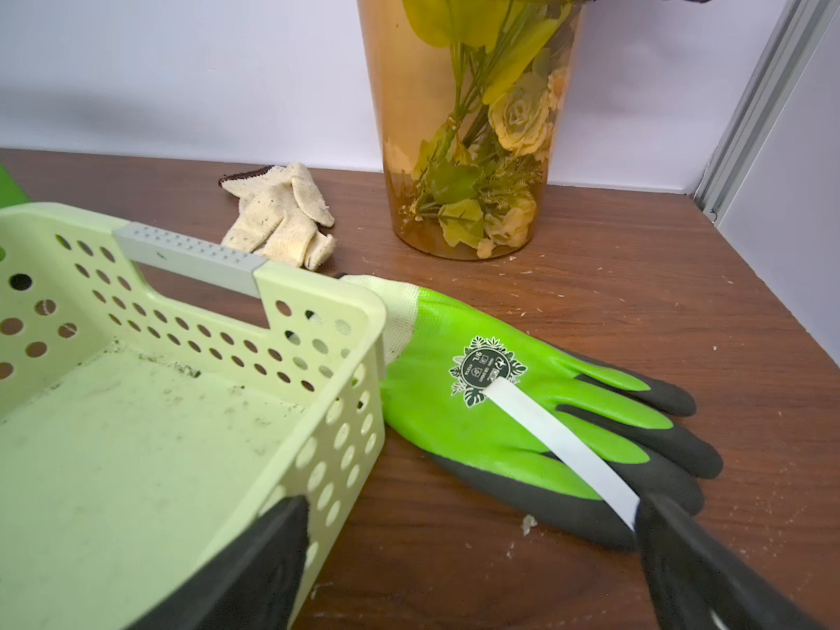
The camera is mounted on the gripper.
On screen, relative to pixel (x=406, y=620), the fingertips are higher.
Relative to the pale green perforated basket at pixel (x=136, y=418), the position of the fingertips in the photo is lower.
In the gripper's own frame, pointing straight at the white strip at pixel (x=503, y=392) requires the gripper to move down.
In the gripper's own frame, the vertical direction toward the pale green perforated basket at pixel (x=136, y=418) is down.
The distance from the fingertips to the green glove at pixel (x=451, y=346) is 0.13 metres.
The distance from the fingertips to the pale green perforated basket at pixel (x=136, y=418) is 0.20 metres.
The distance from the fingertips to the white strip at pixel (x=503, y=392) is 0.10 metres.
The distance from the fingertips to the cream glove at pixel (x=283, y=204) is 0.31 metres.
